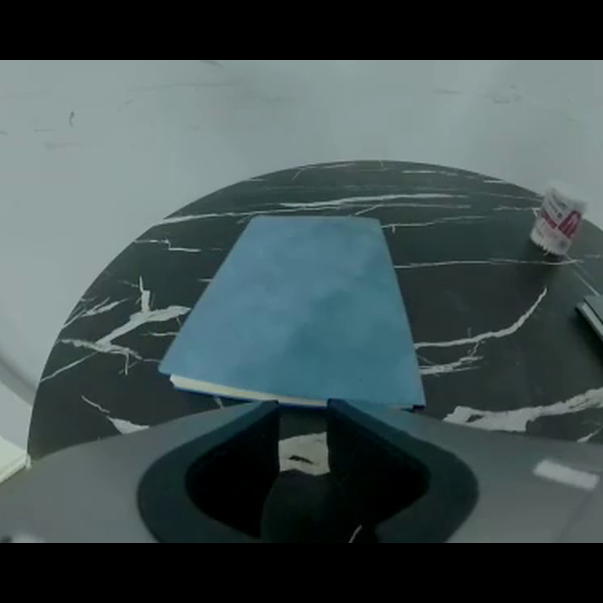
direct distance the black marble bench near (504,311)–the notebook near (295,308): 0.169 m
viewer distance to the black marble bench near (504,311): 0.161 m
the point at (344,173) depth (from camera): 0.448 m
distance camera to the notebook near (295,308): 0.184 m
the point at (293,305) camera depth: 0.187 m
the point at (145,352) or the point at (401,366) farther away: the point at (145,352)
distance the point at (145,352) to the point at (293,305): 0.118 m
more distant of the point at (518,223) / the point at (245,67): the point at (245,67)
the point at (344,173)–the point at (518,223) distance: 0.326 m
